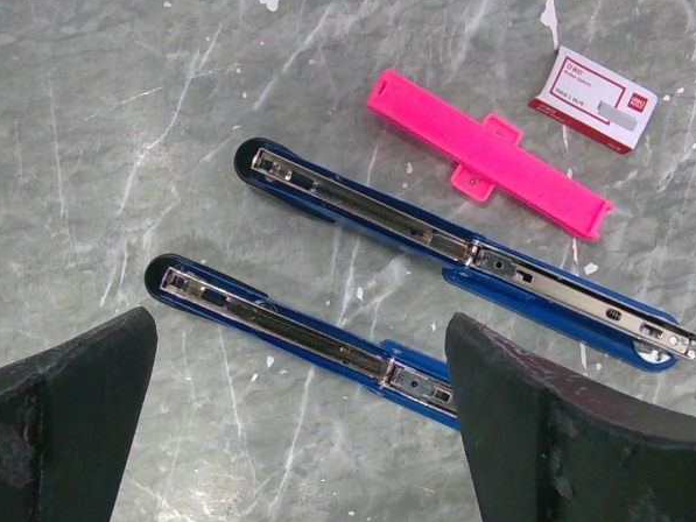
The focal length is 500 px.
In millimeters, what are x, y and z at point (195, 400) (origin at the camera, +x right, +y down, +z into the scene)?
(-91, 82, 293)

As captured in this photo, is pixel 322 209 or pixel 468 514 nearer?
pixel 322 209

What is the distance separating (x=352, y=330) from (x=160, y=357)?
115 millimetres

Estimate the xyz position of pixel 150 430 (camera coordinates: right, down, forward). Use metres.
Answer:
(-0.116, 0.100, 0.290)

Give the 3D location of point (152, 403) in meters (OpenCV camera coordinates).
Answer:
(-0.116, 0.084, 0.290)

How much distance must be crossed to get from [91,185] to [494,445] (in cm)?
27.5

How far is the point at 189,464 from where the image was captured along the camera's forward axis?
29.1 centimetres

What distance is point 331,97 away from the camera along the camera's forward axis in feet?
1.016

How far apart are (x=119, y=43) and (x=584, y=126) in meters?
0.290

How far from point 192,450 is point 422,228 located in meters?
0.186

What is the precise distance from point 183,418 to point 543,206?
247 mm

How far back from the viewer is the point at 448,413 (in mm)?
280

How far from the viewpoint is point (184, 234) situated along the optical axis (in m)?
0.297

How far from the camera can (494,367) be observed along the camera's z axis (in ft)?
0.356

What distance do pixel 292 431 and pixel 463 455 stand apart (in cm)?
10.4

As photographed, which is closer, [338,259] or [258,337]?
[258,337]

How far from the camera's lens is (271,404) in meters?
0.297

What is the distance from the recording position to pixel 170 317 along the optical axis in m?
0.294

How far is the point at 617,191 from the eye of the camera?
324mm

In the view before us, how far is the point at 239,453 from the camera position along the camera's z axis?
0.964 feet

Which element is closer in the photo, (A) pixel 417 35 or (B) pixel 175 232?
(B) pixel 175 232
